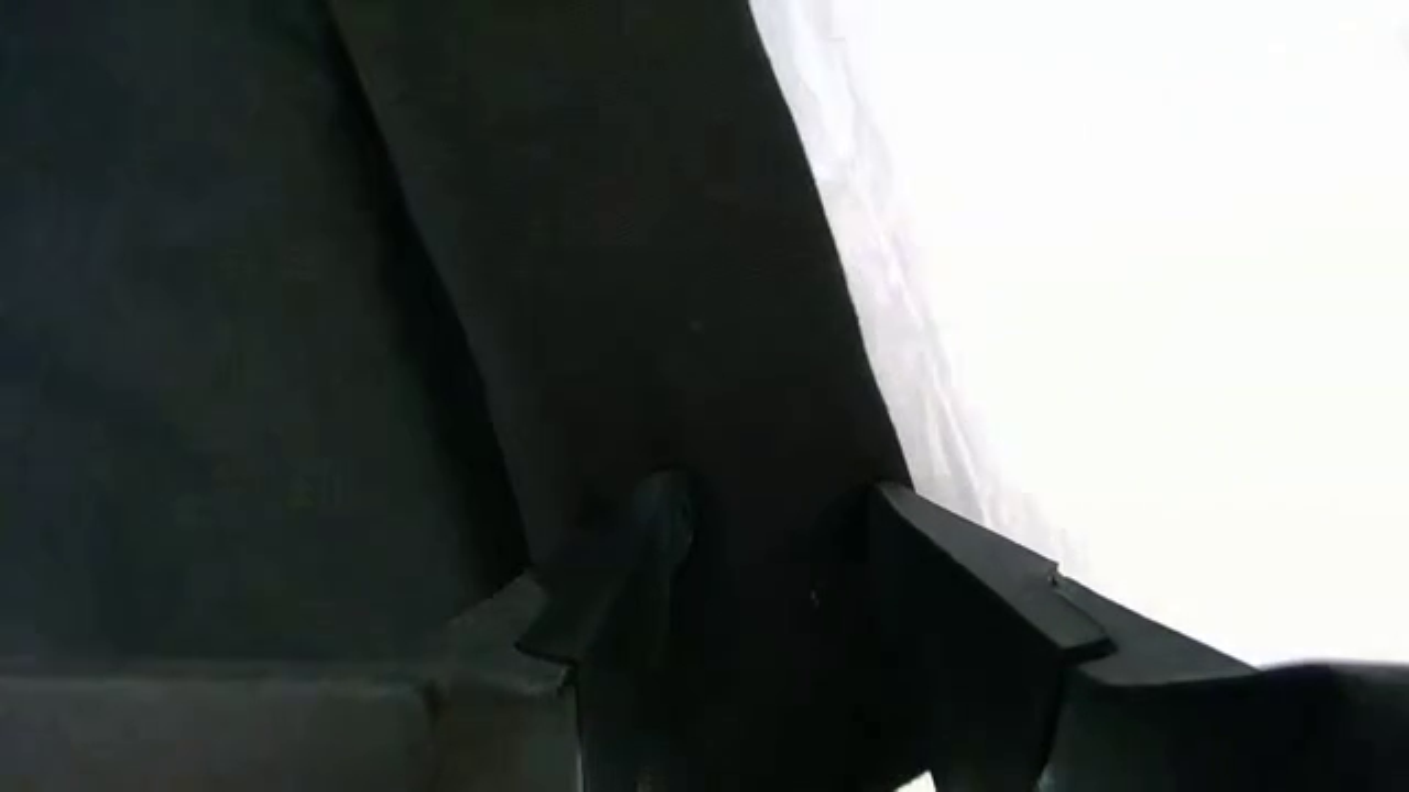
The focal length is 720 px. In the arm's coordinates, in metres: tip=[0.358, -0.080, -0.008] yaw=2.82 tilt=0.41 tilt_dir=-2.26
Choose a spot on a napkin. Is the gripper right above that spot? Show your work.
Napkin: at (769, 507)
Spot straight below the gripper: (770, 523)
Gap right in the picture ≈ 0.000 m
Gap up in the picture ≈ 0.002 m
Picture right, in the arm's axes = (cos(yaw), sin(yaw)) = (cos(2.82), sin(2.82)) = (-0.949, 0.316)
Picture up, in the arm's axes = (-sin(yaw), cos(yaw)) = (-0.316, -0.949)
Move = gap right × picture right + gap up × picture up = 0.000 × (-0.949, 0.316) + 0.002 × (-0.316, -0.949) = (-0.001, -0.002) m
New position = tip + move = (0.358, -0.080) + (-0.001, -0.002) = (0.357, -0.082) m
Distance to move = √((-0.001)² + (-0.002)²) = 0.002 m
Lined up (within 0.02 m)? 0.002 < 0.02, so yes
